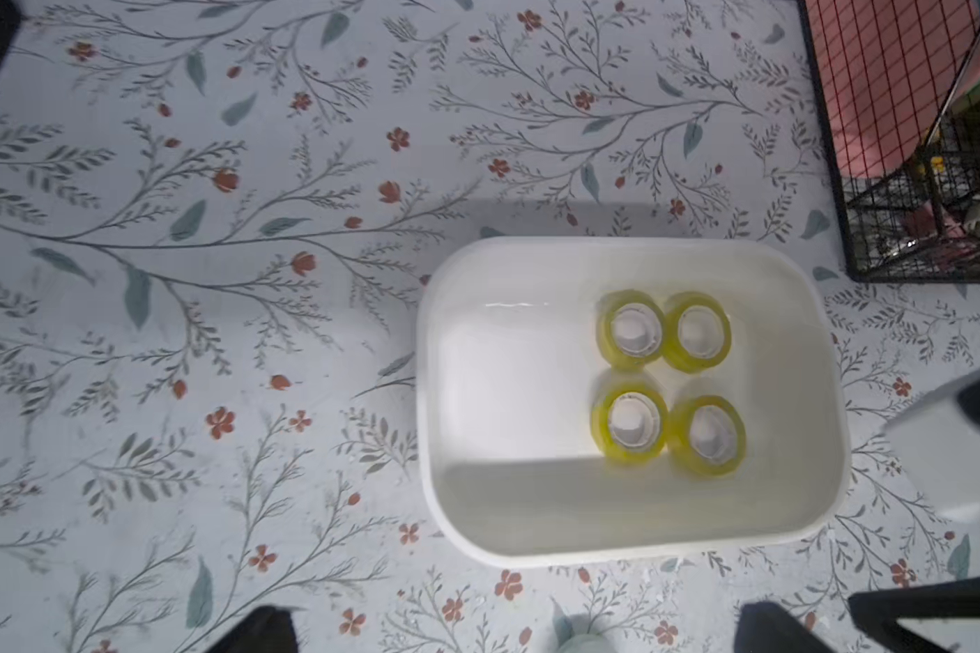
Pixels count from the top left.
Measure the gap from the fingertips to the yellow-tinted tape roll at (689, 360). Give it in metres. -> The distance from the fingertips to the yellow-tinted tape roll at (689, 360) is 0.260 m.
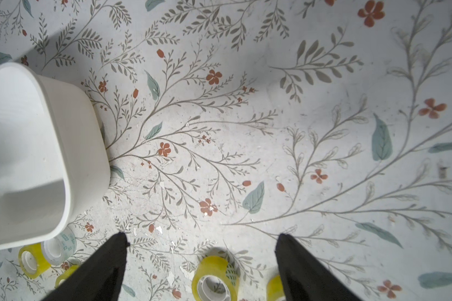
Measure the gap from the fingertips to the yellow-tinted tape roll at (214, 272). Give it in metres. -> The distance from the fingertips to the yellow-tinted tape roll at (214, 272) is 0.120 m.
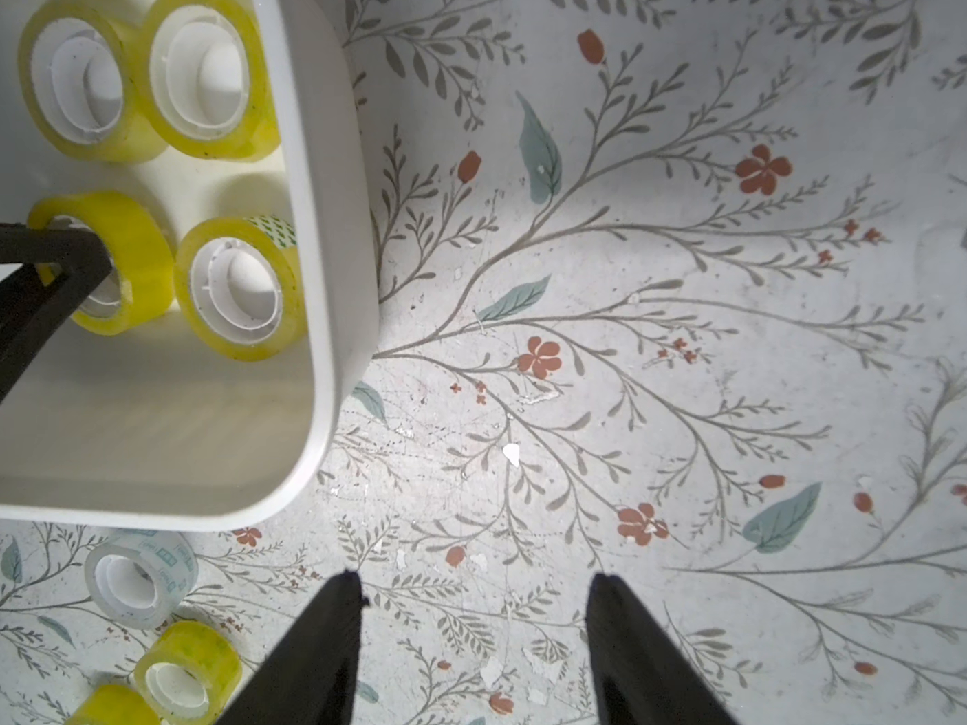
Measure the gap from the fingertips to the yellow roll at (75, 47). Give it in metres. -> The distance from the fingertips to the yellow roll at (75, 47) is 0.209 m.
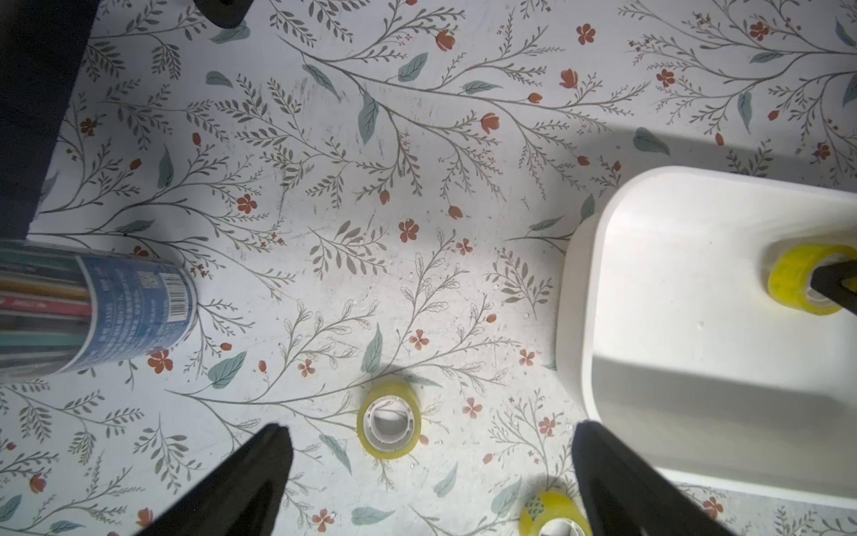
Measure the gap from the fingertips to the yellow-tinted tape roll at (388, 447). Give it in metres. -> The distance from the fingertips to the yellow-tinted tape roll at (388, 447) is 0.140 m.
